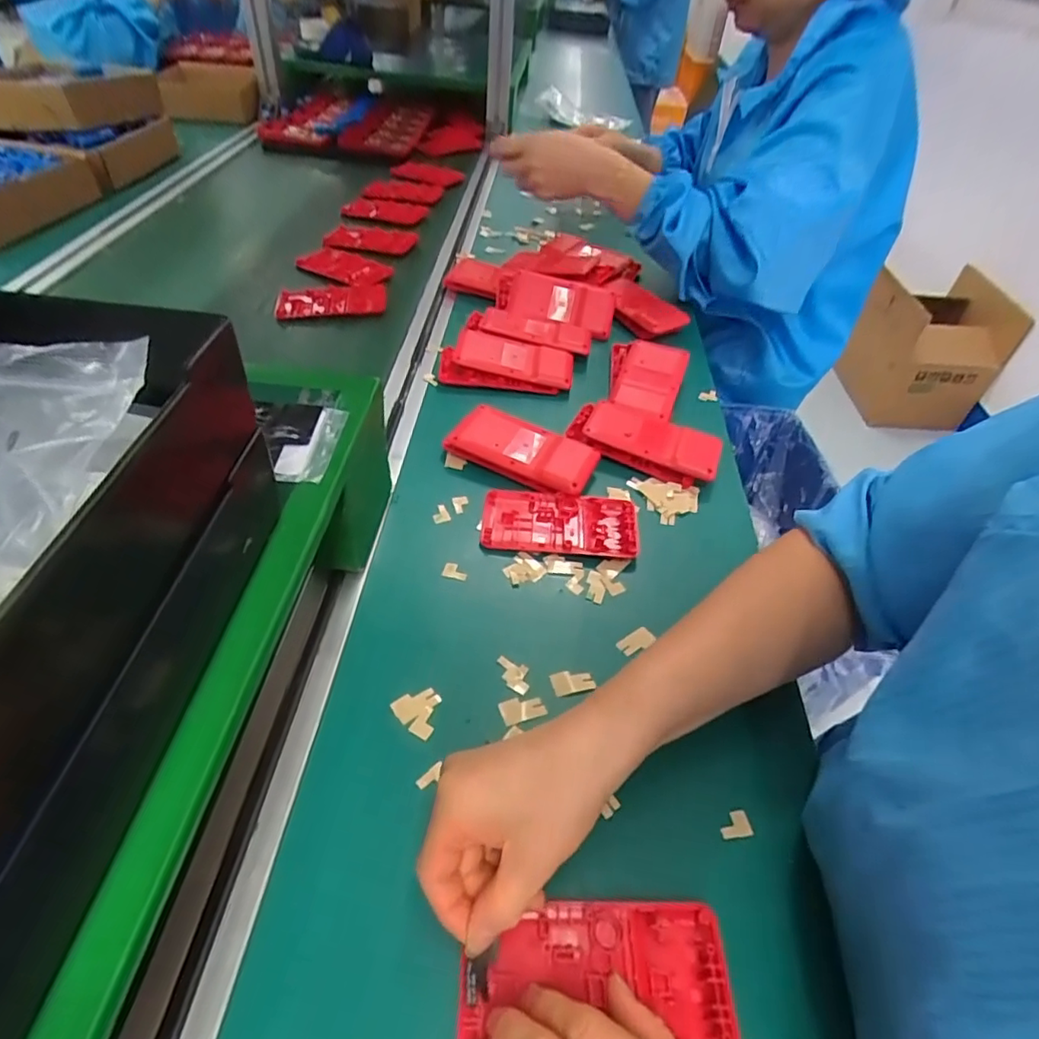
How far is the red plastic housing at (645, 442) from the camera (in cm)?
54.1
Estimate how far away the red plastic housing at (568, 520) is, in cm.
46.6
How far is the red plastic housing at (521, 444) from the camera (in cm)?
50.9
